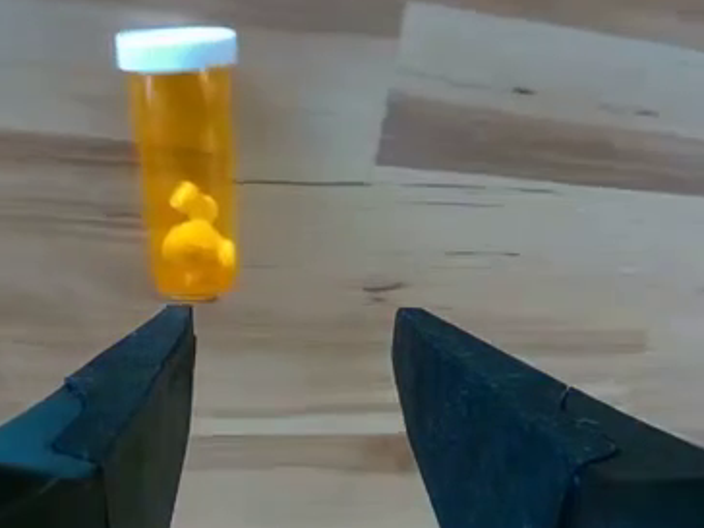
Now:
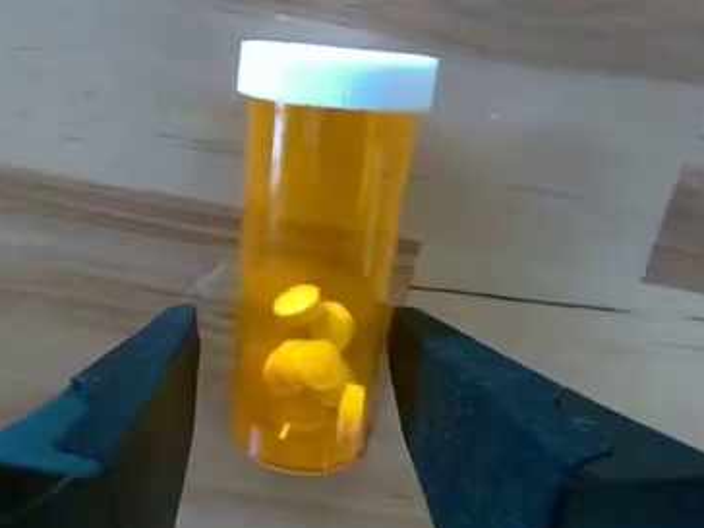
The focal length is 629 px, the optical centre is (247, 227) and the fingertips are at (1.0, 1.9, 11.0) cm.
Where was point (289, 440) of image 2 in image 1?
[190, 282]
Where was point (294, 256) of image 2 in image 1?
[173, 171]
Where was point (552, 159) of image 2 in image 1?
[308, 90]
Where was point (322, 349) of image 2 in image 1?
[200, 224]
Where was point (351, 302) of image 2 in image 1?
[213, 194]
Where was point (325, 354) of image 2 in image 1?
[203, 227]
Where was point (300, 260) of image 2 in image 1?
[177, 173]
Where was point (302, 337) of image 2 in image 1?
[184, 220]
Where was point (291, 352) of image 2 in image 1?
[180, 231]
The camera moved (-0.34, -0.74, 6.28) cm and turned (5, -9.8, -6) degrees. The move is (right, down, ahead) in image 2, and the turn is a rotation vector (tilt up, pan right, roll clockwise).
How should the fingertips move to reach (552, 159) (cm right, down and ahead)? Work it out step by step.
Same point in image 1: (308, 90)
Lens distortion: small
Without the rotation = (308, 90) rotated by (-5, 9.8, 6) degrees = (429, 156)
Parallax in x = 429 − 552 = -123 px
Pixels from centre = 429 − 247 = 182 px
Depth = (focal length × move right − pixels from centre × move ahead) / parallax = (629 × (-0.34) − 182 × 6.28) / (-123) = (-213.86 − 1142.96) / (-123) = -1356.82 / (-123) = 11.0 cm
Right of the camera = (x − centre x) × depth / focal length = (552 − 247) × 11.0 / 629 = 5.3 cm
Down from the camera = (y − centre y) × depth / focal length = (159 − 227) × 11.0 / 629 = -1.2 cm
From the fingertips = (right, down, depth) − fingertips = (5.3, -1.2, 11.0) − (1.0, 1.9, 11.0) = (4.3, -3.1, 0.0) cm
Between the fingers? no
